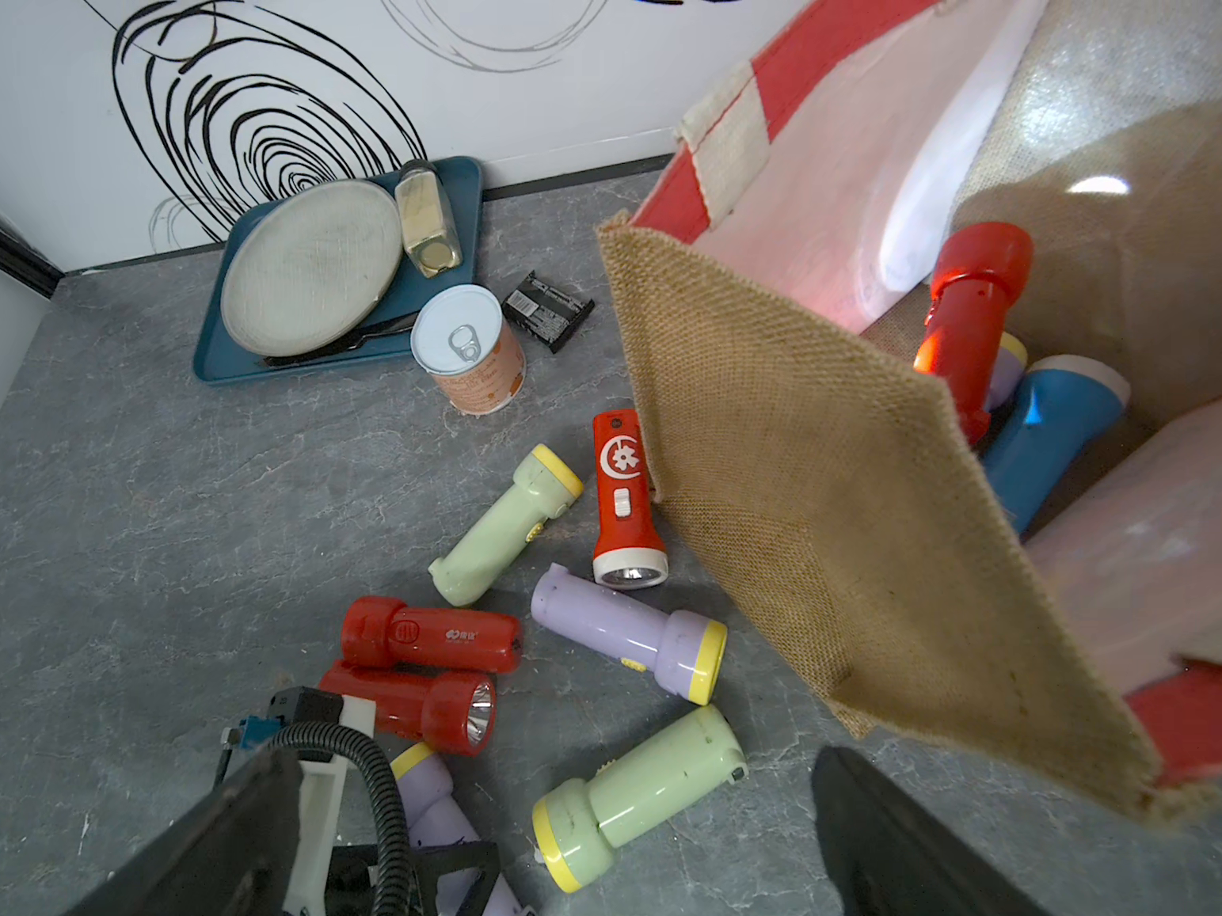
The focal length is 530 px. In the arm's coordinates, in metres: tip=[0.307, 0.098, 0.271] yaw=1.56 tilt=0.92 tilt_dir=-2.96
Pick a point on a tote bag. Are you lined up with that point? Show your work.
Tote bag: pixel (842, 493)
Going straight down, the gripper lands at: (657, 749)
Error right in the image ≈ 0.085 m
Error up in the image ≈ 0.087 m
Image right, in the arm's axes = (cos(yaw), sin(yaw)) = (cos(1.56), sin(1.56)) = (0.011, 1.000)
Image up, in the arm's axes = (-sin(yaw), cos(yaw)) = (-1.000, 0.011)
Move = error right × image right + error up × image up = 0.085 × (0.011, 1.000) + 0.087 × (-1.000, 0.011) = (-0.086, 0.086) m
New position = tip + move = (0.307, 0.098) + (-0.086, 0.086) = (0.221, 0.184) m
Distance to move = √((-0.086)² + 0.086²) = 0.122 m
Lined up (within 0.02 m)? 0.122 ≥ 0.02, so no
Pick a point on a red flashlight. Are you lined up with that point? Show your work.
Red flashlight: pixel (975, 313)
Going straight down, the gripper lands at: (657, 749)
Error right in the image ≈ 0.191 m
Error up in the image ≈ 0.206 m
Image right, in the arm's axes = (cos(yaw), sin(yaw)) = (cos(1.56), sin(1.56)) = (0.011, 1.000)
Image up, in the arm's axes = (-sin(yaw), cos(yaw)) = (-1.000, 0.011)
Move = error right × image right + error up × image up = 0.191 × (0.011, 1.000) + 0.206 × (-1.000, 0.011) = (-0.204, 0.193) m
New position = tip + move = (0.307, 0.098) + (-0.204, 0.193) = (0.103, 0.291) m
Distance to move = √((-0.204)² + 0.193²) = 0.281 m
Lined up (within 0.02 m)? 0.281 ≥ 0.02, so no
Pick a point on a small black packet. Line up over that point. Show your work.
Small black packet: pixel (547, 309)
Going straight down, the gripper lands at: (657, 749)
Error right in the image ≈ -0.073 m
Error up in the image ≈ 0.312 m
Image right, in the arm's axes = (cos(yaw), sin(yaw)) = (cos(1.56), sin(1.56)) = (0.011, 1.000)
Image up, in the arm's axes = (-sin(yaw), cos(yaw)) = (-1.000, 0.011)
Move = error right × image right + error up × image up = -0.073 × (0.011, 1.000) + 0.312 × (-1.000, 0.011) = (-0.313, -0.070) m
New position = tip + move = (0.307, 0.098) + (-0.313, -0.070) = (-0.006, 0.028) m
Distance to move = √((-0.313)² + (-0.070)²) = 0.321 m
Lined up to begin with (within 0.02 m)? 0.321 ≥ 0.02, so no
